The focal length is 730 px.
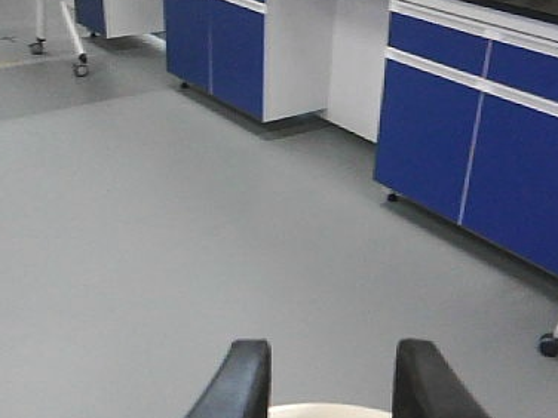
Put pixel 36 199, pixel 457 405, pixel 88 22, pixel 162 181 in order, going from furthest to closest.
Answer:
pixel 88 22
pixel 162 181
pixel 36 199
pixel 457 405

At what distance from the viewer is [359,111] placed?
300.3 cm

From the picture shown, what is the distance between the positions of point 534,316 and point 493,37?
76.6 cm

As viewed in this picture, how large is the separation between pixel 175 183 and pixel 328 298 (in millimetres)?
886

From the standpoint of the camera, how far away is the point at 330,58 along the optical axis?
305.1 cm

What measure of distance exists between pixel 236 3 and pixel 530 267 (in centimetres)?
154.6

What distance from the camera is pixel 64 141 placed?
116.17 inches

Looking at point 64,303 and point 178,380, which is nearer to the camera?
point 178,380

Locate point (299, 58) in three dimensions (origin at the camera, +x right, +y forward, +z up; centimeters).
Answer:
(8.1, 296.8, 61.0)

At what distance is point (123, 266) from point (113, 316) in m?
0.250

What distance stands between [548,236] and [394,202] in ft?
2.205

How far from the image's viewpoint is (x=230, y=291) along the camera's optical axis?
2021mm

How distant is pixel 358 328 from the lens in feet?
6.172

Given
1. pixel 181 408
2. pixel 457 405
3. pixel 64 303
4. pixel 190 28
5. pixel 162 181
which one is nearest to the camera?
pixel 457 405

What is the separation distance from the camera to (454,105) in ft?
6.960

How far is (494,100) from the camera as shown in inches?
78.83

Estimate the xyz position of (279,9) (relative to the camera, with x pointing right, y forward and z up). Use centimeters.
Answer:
(0.4, 281.2, 76.3)

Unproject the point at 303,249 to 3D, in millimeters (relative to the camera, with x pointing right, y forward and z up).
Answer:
(75, 2240, -125)

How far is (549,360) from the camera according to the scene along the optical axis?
178.4 centimetres

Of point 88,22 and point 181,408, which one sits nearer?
point 181,408

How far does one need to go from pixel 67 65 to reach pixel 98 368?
2.502 meters

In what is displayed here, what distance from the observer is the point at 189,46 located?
3.307m

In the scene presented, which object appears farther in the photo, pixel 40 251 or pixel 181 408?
pixel 40 251
